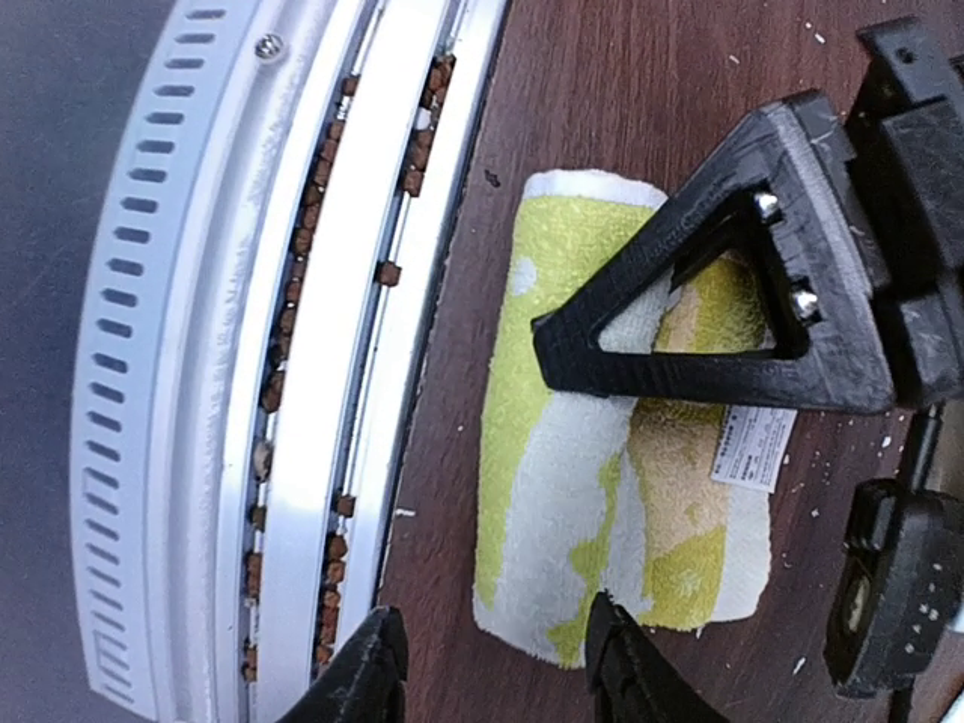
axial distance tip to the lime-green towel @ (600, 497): 33 millimetres
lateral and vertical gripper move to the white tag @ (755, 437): 81 millimetres right / 7 millimetres up
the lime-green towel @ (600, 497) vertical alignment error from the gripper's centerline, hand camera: 9 millimetres up
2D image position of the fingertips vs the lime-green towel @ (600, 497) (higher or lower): lower
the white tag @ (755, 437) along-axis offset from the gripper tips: 59 millimetres
